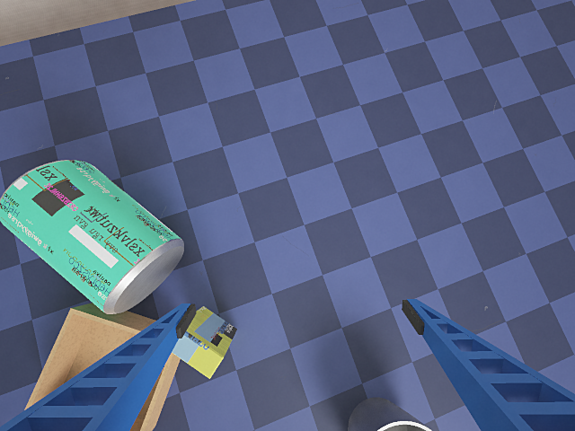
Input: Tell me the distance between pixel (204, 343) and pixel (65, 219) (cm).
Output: 12.6
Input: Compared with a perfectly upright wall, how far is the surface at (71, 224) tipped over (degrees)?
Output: 83
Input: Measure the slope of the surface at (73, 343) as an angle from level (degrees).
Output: 90
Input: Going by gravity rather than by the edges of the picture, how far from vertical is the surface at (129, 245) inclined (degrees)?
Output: 62
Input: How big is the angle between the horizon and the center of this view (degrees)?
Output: 80
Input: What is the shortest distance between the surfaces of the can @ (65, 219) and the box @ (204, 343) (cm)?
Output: 4.3
